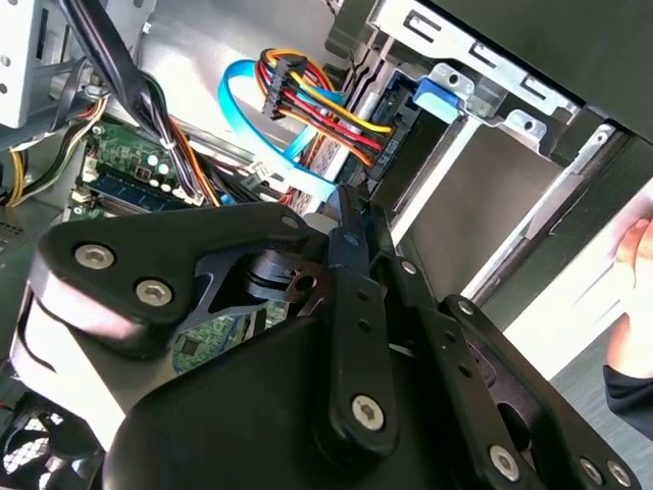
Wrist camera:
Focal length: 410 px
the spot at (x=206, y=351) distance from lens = 40.7 cm
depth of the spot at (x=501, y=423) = 7.5 cm
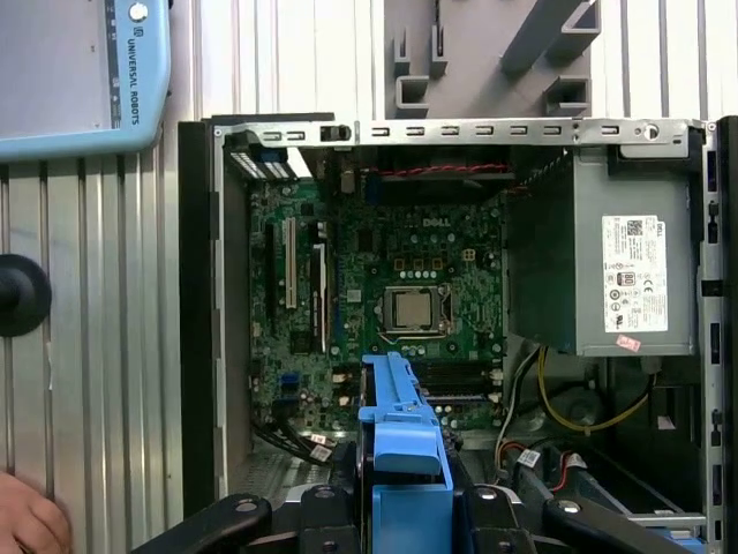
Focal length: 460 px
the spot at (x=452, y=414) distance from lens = 43.8 cm
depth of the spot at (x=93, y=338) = 45.9 cm
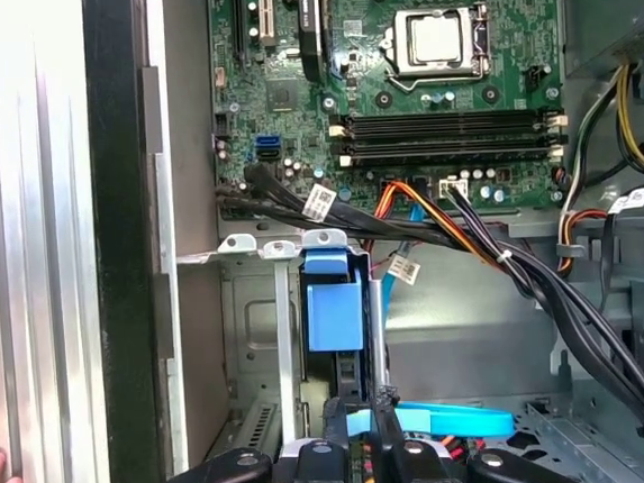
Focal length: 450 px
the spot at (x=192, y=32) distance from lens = 28.0 cm
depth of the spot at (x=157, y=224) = 16.4 cm
